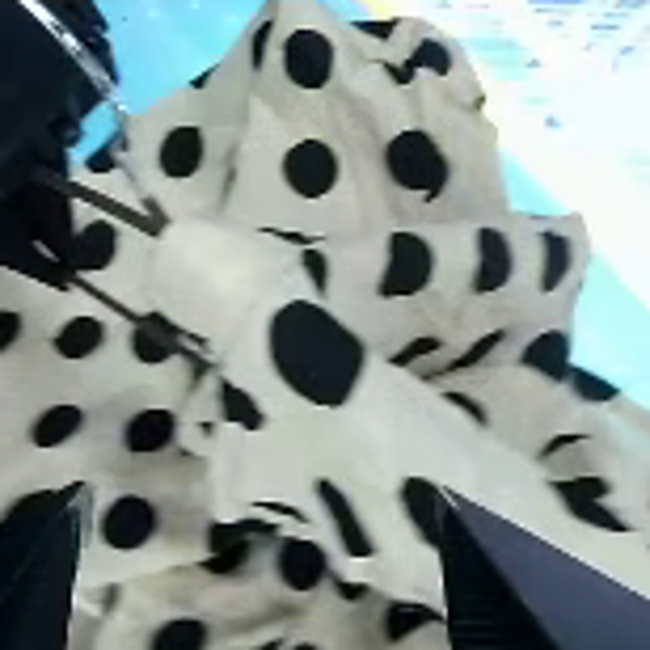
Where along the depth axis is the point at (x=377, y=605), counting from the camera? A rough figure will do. 47 centimetres
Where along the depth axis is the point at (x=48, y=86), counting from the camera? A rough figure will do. 31 centimetres
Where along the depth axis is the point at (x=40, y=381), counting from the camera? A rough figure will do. 52 centimetres
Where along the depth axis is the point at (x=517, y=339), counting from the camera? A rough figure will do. 44 centimetres
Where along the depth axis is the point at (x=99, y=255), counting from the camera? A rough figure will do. 52 centimetres
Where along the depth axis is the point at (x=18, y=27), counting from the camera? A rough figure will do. 31 centimetres
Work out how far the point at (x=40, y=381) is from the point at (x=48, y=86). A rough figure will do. 25 centimetres
